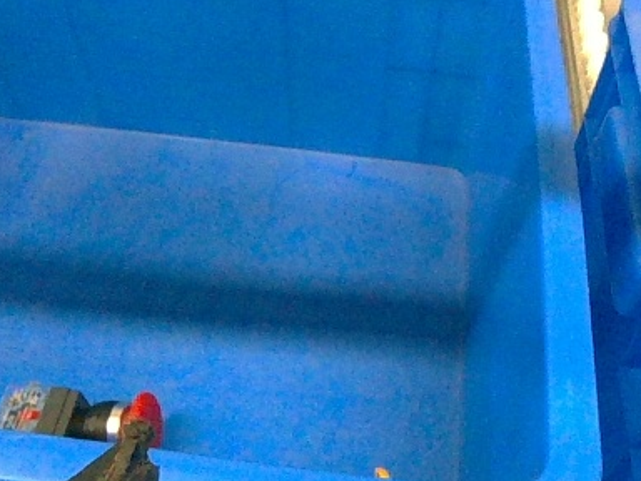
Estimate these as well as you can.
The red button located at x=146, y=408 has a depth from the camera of 33.8 centimetres.
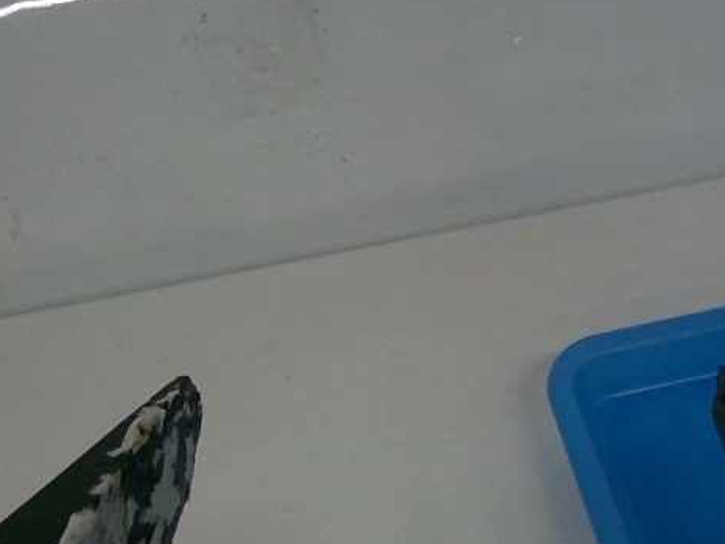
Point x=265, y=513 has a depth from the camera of 35.2 centimetres.
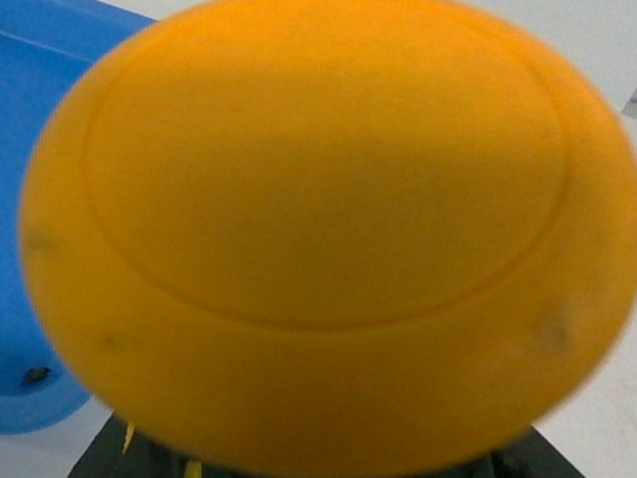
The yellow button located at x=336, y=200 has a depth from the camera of 6.0 centimetres.
